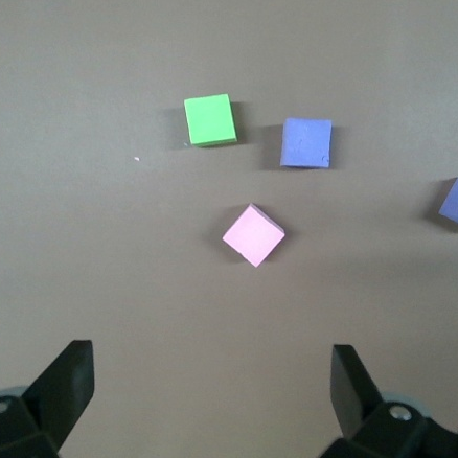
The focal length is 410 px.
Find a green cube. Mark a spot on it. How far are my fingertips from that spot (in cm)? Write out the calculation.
Where the fingertips would meet: at (213, 364), depth ≈ 16.4 cm
Green cube: at (211, 119), depth ≈ 53.7 cm
Forward = object depth - fingertip depth = 53.7 - 16.4 = 37.3 cm
Right of the fingertips ≈ -2.5 cm
Down from the fingertips ≈ -18.4 cm
Total distance = √(forward² + right² + down²) = √(37.3² + (-2.5)² + (-18.4)²) = 41.7 cm
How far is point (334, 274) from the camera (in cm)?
61.4
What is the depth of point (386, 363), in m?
0.63
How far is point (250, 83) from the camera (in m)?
0.59
